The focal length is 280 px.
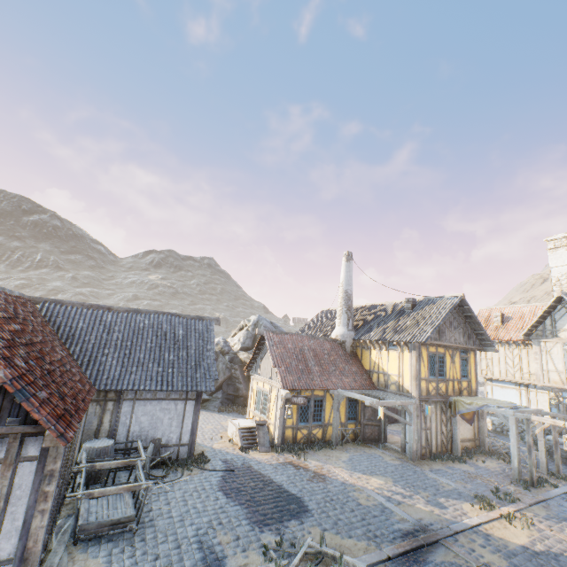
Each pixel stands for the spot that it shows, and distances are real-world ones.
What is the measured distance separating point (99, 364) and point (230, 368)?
1260 centimetres

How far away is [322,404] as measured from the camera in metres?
15.7

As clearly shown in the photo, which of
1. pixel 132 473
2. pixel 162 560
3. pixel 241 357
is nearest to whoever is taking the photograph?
pixel 162 560

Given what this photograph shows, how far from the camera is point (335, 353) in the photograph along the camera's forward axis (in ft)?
60.2

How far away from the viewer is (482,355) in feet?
77.3

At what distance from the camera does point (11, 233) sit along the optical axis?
77.9 metres

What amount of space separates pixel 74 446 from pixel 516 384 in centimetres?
2739

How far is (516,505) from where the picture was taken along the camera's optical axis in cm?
1056

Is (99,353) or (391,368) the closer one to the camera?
(99,353)

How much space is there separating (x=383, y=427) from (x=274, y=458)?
23.1ft

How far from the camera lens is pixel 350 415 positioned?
16469 mm

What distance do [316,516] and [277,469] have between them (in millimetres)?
3298

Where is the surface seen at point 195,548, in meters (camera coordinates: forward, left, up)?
(7.00, 2.18, -6.56)

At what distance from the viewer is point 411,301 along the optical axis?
18266 millimetres

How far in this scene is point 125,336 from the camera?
1194cm

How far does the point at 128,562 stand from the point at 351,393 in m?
11.0

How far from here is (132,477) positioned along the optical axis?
9.91 meters

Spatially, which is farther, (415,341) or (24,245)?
(24,245)

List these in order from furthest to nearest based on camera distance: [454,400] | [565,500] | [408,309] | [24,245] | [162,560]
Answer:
[24,245] → [408,309] → [454,400] → [565,500] → [162,560]

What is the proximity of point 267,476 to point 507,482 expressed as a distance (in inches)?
428

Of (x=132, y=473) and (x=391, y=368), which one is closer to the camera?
(x=132, y=473)

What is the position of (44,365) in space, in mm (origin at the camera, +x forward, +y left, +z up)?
(7047, 5935, -2037)

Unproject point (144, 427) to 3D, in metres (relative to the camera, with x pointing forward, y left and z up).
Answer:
(11.25, 5.50, -5.71)
